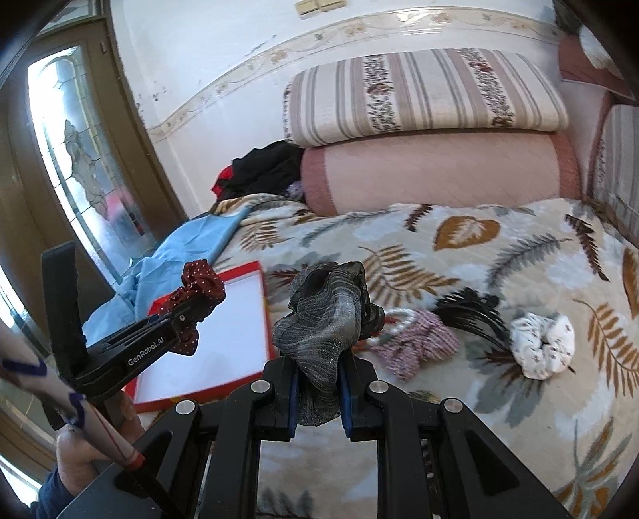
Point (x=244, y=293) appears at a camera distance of 17 inches.
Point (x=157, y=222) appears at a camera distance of 42 inches.
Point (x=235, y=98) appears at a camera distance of 31 inches.
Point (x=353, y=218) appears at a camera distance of 22 inches.
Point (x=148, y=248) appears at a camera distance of 41 inches.
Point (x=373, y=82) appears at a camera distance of 17 inches.
